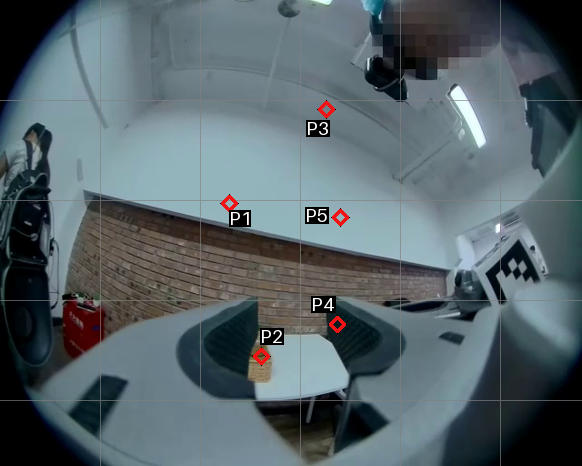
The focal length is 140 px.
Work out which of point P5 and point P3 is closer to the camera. Point P5
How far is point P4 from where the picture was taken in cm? Around 7.7cm
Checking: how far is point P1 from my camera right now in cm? Around 89.2cm
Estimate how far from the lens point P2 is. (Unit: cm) Around 45.1cm
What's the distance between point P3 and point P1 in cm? Around 171.0cm
